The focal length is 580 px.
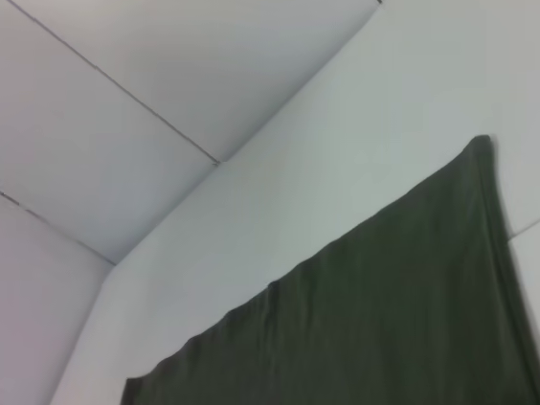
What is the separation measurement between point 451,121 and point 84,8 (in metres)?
0.64

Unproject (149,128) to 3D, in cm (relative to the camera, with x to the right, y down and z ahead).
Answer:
(-21.1, -13.0, 103.4)

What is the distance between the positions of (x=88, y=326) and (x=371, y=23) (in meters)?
0.75

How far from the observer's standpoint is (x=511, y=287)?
1.085 ft

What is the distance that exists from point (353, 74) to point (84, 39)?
44.5cm

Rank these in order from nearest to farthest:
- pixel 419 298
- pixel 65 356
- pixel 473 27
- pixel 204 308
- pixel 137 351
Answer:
pixel 419 298, pixel 473 27, pixel 204 308, pixel 137 351, pixel 65 356

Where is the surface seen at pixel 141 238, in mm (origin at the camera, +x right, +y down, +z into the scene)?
(-268, 76, 1216)

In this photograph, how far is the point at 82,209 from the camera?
118.6 cm

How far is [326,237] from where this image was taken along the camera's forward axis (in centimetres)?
55.1

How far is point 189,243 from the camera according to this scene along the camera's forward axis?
91.3cm

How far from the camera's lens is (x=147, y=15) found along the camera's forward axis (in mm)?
900

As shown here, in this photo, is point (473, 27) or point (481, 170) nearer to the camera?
point (481, 170)

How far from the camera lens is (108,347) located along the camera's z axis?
923 mm

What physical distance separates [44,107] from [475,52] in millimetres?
767

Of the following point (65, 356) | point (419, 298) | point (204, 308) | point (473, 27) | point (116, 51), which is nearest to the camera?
point (419, 298)

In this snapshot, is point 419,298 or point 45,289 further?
point 45,289

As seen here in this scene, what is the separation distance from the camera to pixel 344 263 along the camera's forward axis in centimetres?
49.4

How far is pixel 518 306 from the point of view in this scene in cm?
31.9

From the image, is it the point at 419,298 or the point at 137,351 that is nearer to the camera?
the point at 419,298

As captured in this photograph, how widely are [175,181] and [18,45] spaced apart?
0.34m

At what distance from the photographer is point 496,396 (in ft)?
0.96

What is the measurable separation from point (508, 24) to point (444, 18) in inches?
5.34

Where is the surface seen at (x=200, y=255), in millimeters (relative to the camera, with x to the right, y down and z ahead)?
(-99, 75, 829)
